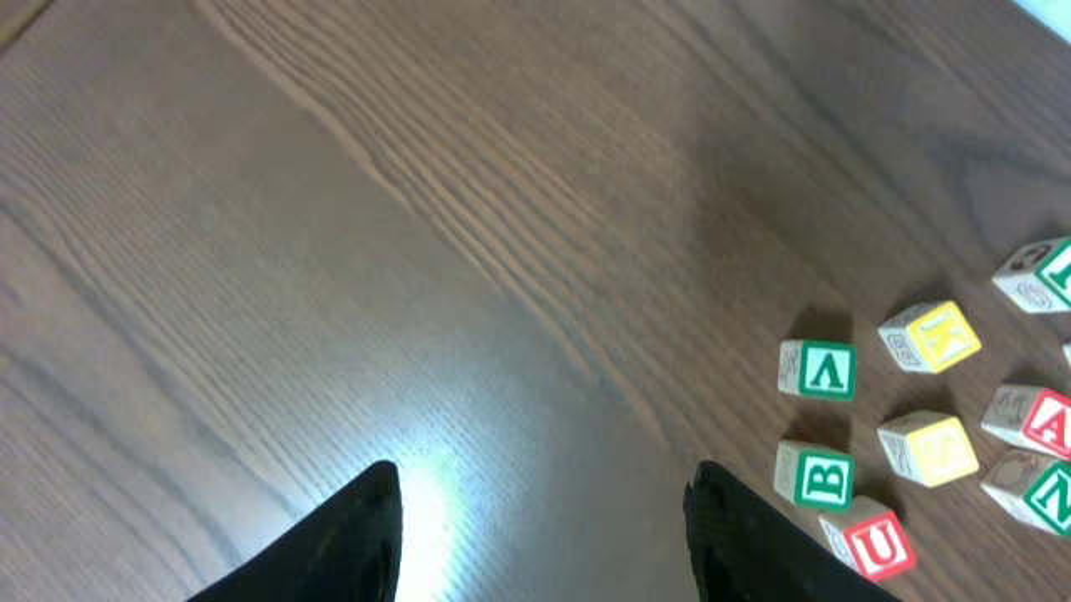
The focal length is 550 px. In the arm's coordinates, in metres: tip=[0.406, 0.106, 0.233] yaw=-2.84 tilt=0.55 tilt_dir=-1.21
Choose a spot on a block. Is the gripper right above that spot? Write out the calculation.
Block: pixel (924, 437)
Spot straight below the gripper: (550, 395)
Offset right in the picture ≈ 0.202 m
Offset up in the picture ≈ -0.019 m
Picture right, in the arm's axes = (cos(yaw), sin(yaw)) = (cos(-2.84), sin(-2.84)) = (-0.955, -0.297)
Picture up, in the arm's axes = (-sin(yaw), cos(yaw)) = (0.297, -0.955)
Move = offset right · picture right + offset up · picture up = 0.202 · (-0.955, -0.297) + (-0.019) · (0.297, -0.955) = (-0.199, -0.042) m
Goal = tip + move = (0.406, 0.106) + (-0.199, -0.042) = (0.207, 0.064) m
Length of the move = √((-0.199)² + (-0.042)²) = 0.203 m
Lined up (within 0.02 m)? 0.203 ≥ 0.02, so no
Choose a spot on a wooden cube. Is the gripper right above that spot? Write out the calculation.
Wooden cube: pixel (1028, 415)
Spot straight below the gripper: (550, 395)
Offset right in the picture ≈ 0.257 m
Offset up in the picture ≈ -0.007 m
Picture right, in the arm's axes = (cos(yaw), sin(yaw)) = (cos(-2.84), sin(-2.84)) = (-0.955, -0.297)
Picture up, in the arm's axes = (-sin(yaw), cos(yaw)) = (0.297, -0.955)
Move = offset right · picture right + offset up · picture up = 0.257 · (-0.955, -0.297) + (-0.007) · (0.297, -0.955) = (-0.248, -0.070) m
Goal = tip + move = (0.406, 0.106) + (-0.248, -0.070) = (0.158, 0.036) m
Length of the move = √((-0.248)² + (-0.070)²) = 0.258 m
Lined up (within 0.02 m)? 0.258 ≥ 0.02, so no
